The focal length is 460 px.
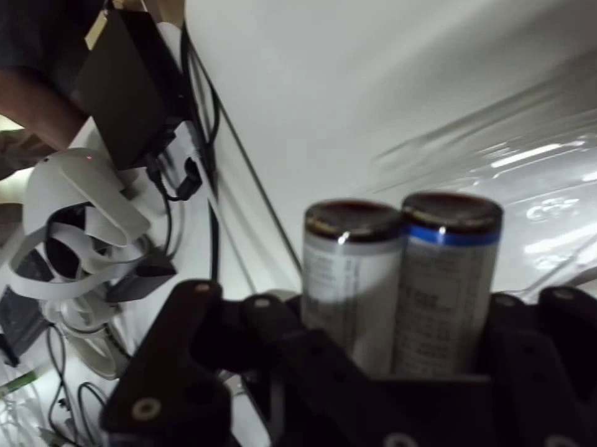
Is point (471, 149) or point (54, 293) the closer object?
point (471, 149)

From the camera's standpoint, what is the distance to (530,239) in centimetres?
28.2

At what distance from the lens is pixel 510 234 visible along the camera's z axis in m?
0.29

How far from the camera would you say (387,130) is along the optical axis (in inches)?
12.59

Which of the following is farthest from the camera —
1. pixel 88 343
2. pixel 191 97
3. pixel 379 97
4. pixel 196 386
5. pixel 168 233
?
pixel 88 343

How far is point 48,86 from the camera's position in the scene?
3.066 ft

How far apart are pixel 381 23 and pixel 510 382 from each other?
10.59 inches

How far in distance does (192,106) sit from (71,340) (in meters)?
0.49

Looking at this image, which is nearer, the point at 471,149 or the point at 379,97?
the point at 471,149

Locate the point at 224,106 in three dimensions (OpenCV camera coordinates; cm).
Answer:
(-6.6, -10.5, 40.7)

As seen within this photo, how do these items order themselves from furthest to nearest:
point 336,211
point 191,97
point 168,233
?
point 168,233 > point 191,97 > point 336,211

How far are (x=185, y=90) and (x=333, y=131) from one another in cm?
16.3

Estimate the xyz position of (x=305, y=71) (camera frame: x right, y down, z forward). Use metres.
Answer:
(0.005, -0.115, 0.346)

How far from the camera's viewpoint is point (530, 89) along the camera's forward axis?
25.9 cm

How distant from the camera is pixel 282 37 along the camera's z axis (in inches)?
13.78

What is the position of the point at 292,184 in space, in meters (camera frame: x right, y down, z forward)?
(-0.005, -0.033, 0.386)

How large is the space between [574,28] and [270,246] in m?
0.28

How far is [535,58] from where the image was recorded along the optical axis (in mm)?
253

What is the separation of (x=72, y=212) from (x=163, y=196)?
12.1 cm

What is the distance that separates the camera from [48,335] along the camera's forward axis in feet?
2.89

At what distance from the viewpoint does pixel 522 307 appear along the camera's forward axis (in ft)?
0.40

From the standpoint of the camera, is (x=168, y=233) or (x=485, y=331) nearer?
(x=485, y=331)

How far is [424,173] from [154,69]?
0.26 meters
